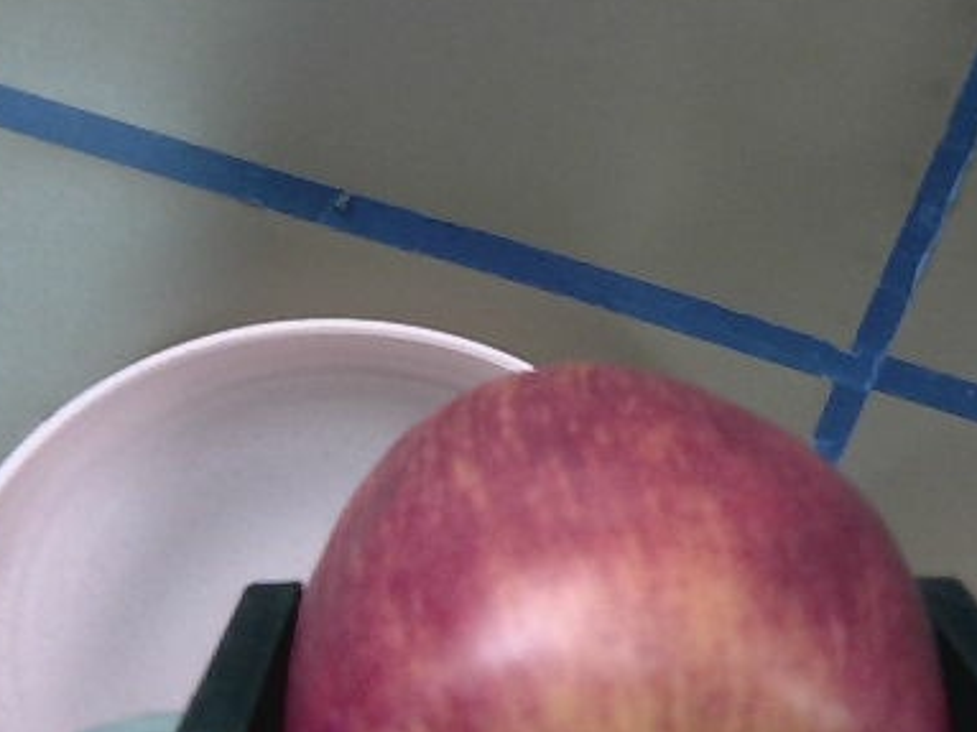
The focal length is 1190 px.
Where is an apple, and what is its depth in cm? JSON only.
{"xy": [613, 707], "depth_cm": 11.1}
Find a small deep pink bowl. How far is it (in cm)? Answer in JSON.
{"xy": [195, 478], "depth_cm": 29.4}
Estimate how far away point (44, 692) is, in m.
0.303
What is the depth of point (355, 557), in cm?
13.3
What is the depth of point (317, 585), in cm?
14.0
